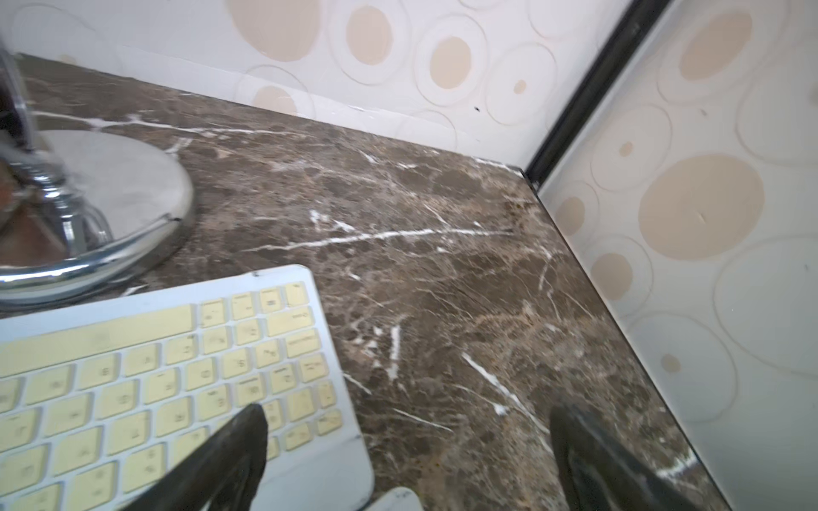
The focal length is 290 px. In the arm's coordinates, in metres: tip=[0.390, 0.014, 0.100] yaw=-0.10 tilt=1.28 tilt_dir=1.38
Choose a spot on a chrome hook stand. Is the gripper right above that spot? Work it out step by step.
Chrome hook stand: at (102, 212)
Spot straight below the gripper: (366, 472)
Error right in the image ≈ -0.189 m
Error up in the image ≈ 0.115 m
Image right, in the arm's axes = (cos(yaw), sin(yaw)) = (cos(-0.10), sin(-0.10)) = (0.995, -0.100)
Image up, in the arm's axes = (-sin(yaw), cos(yaw)) = (0.100, 0.995)
Move = error right × image right + error up × image up = -0.189 × (0.995, -0.100) + 0.115 × (0.100, 0.995) = (-0.177, 0.133) m
Target = tip + move = (0.390, 0.014) + (-0.177, 0.133) = (0.213, 0.147) m
Distance to move = √((-0.177)² + 0.133²) = 0.221 m
Lined up (within 0.02 m)? 0.221 ≥ 0.02, so no
